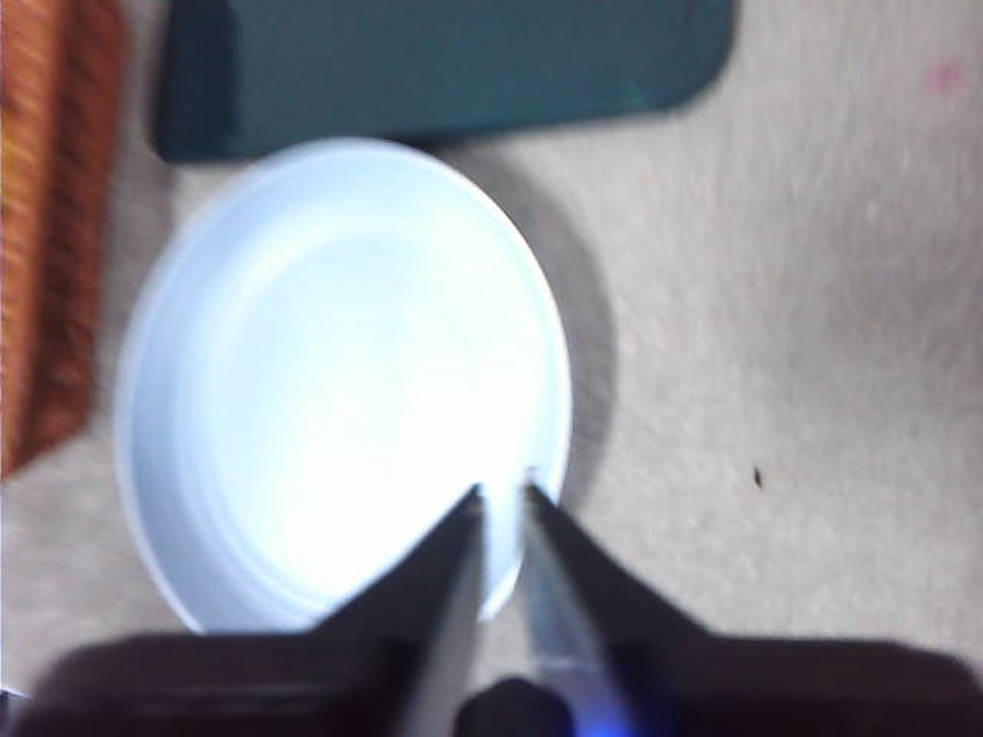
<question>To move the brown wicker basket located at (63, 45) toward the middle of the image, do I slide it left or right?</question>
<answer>right</answer>
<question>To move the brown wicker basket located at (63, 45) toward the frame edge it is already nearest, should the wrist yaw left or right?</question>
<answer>right</answer>
